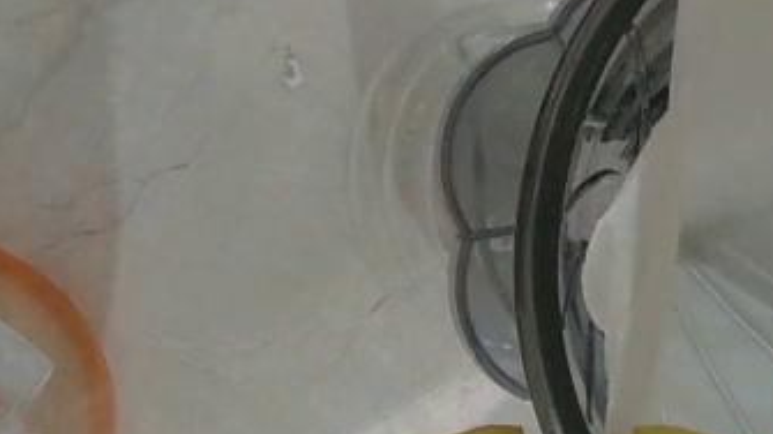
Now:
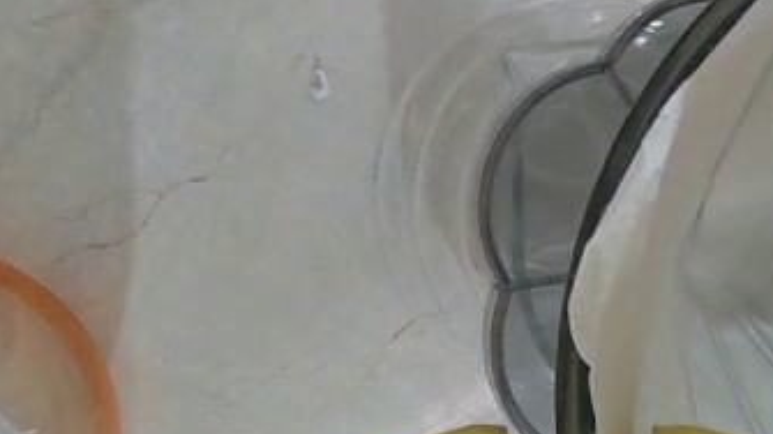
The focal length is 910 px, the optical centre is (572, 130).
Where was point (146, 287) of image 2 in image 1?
[133, 270]
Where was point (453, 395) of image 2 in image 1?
[430, 365]
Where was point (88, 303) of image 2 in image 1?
[79, 287]
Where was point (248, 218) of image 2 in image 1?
[228, 202]
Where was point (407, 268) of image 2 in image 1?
[381, 245]
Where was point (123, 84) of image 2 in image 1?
[105, 78]
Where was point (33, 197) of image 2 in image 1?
[22, 188]
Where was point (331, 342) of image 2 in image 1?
[312, 318]
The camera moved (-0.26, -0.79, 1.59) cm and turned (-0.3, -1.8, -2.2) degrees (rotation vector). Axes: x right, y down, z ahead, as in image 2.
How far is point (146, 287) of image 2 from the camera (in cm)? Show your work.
Match in image 1: (133, 270)
Lens distortion: small
Corrected for the turn = (133, 270) rotated by (0.3, 1.8, 2.2) degrees = (163, 247)
Parallax in y = 247 - 287 = -40 px
Pixels from centre = 247 - 130 = 117 px
Depth = (focal length * move down - pixels from centre * move ahead) / parallax = (910 * (-0.79) - 117 * 1.59) / (-40) = (-718.9 - 186.03) / (-40) = -904.93 / (-40) = 22.6 cm
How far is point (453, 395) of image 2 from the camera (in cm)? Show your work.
Match in image 1: (430, 365)
Lens distortion: small
Corrected for the turn = (430, 365) rotated by (0.3, 1.8, 2.2) degrees = (451, 354)
Parallax in y = 354 - 395 = -41 px
Pixels from centre = 354 - 130 = 224 px
Depth = (focal length * move down - pixels from centre * move ahead) / parallax = (910 * (-0.79) - 224 * 1.59) / (-41) = (-718.9 - 356.16) / (-41) = -1075.06 / (-41) = 26.2 cm
